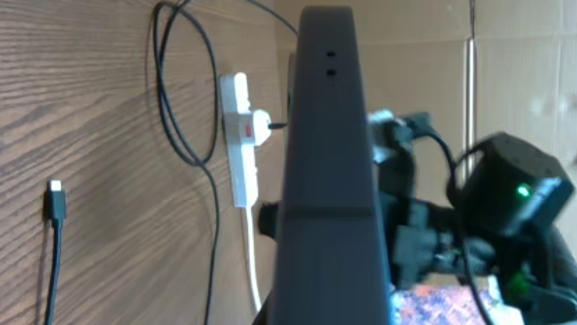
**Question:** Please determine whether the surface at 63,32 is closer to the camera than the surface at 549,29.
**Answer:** yes

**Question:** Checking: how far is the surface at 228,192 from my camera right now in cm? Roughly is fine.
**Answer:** The distance from the camera to the surface at 228,192 is 69 cm.

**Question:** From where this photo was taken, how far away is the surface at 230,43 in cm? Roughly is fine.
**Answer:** Seen from the camera, the surface at 230,43 lies at a depth of 72 cm.

